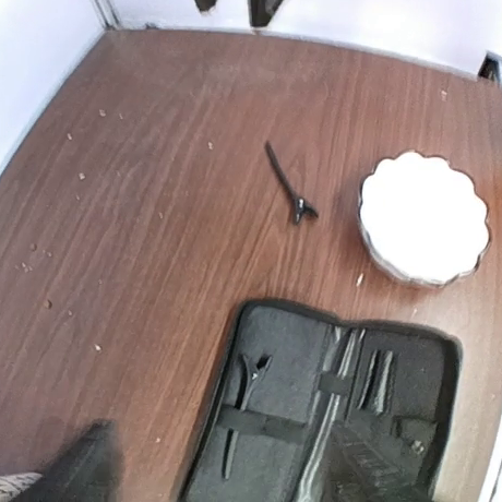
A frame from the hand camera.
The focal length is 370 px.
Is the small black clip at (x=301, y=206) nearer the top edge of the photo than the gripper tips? yes
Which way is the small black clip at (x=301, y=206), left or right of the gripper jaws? right
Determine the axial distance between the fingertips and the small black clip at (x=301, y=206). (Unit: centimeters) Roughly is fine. about 30 centimeters
